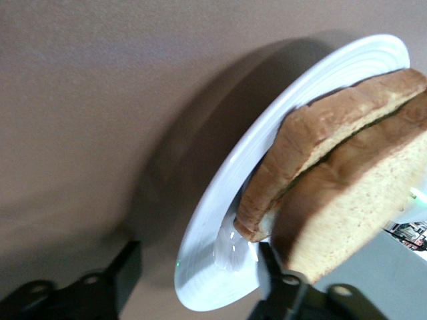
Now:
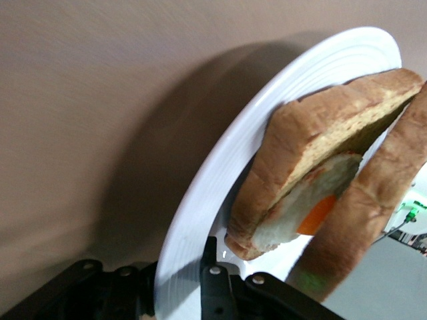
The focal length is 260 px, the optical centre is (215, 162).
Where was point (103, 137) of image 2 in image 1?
[33, 60]
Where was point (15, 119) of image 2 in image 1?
out of view
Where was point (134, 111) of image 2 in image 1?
[79, 28]
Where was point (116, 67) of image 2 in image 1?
out of view
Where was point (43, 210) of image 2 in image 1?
out of view
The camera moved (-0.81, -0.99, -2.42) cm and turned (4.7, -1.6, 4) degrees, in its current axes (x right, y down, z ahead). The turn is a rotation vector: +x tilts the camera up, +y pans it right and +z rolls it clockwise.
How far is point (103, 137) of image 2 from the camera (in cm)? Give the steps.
Same point in image 1: (33, 60)
Lens distortion: small
Without the rotation = (33, 60) rotated by (-4.7, 1.6, -4) degrees = (42, 97)
Disparity in x = 42 - 103 = -61 px
Pixels from centre = 42 - 215 = -173 px
Depth = (focal length * move right - pixels from centre * move ahead) / disparity = (260 * (-0.81) - (-173) * (-2.42)) / (-61) = (-210.6 - 418.66) / (-61) = -629.26 / (-61) = 10.3 cm
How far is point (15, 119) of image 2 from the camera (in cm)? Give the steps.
Same point in image 1: out of view, so can't triangulate
Estimated depth: about 8.2 cm
